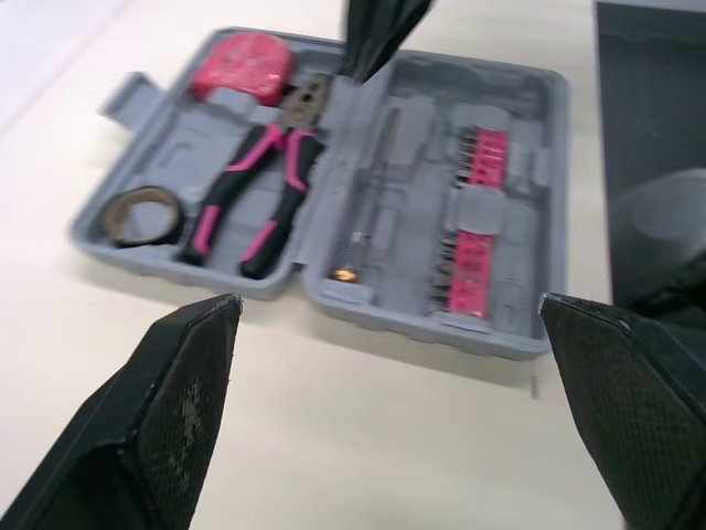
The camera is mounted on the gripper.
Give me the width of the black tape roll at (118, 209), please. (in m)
0.043

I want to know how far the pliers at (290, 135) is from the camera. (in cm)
26.1

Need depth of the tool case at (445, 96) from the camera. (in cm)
28.9

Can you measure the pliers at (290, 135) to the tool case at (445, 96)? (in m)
0.109

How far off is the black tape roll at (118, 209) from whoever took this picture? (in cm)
23.2

